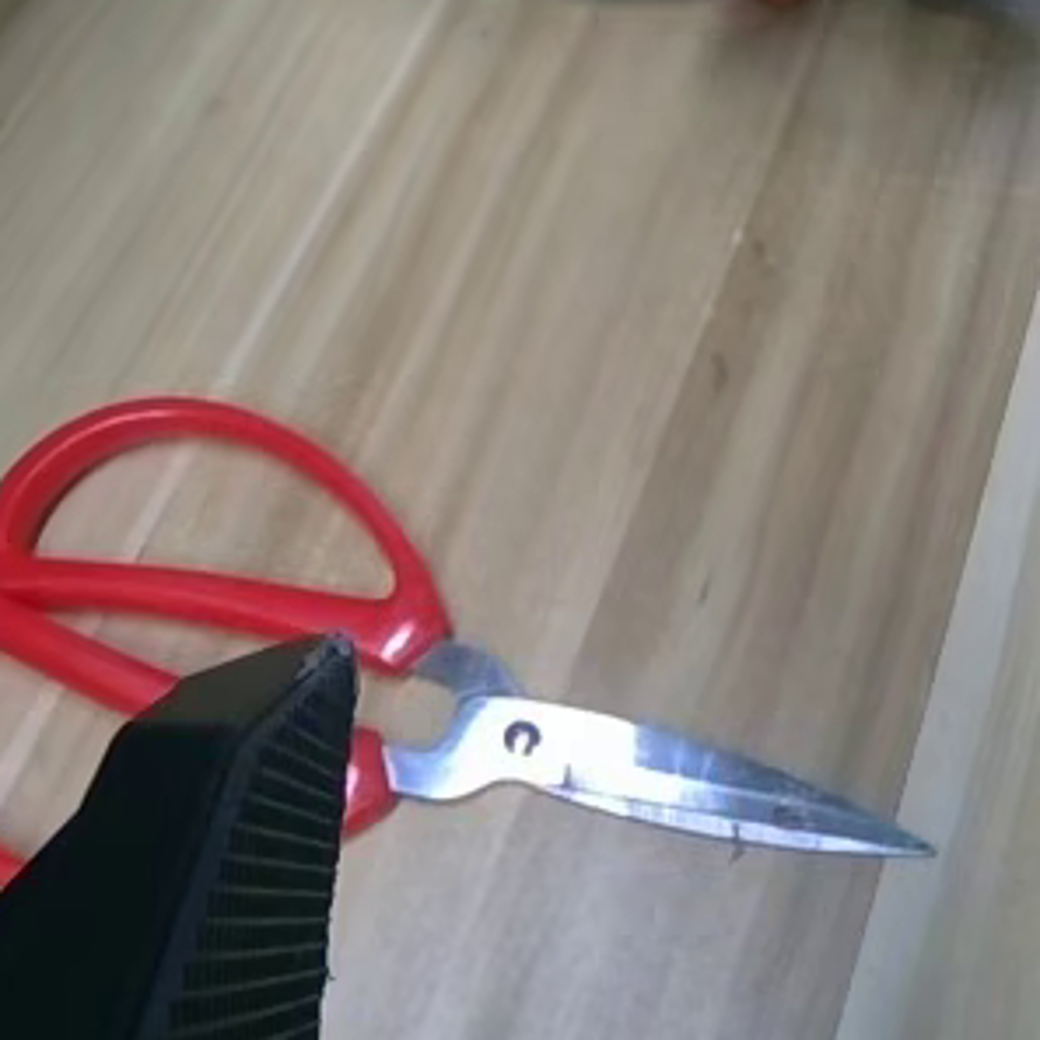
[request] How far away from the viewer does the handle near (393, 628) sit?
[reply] The depth is 22.8 cm.
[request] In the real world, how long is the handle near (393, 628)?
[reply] Probably 7.5 cm.
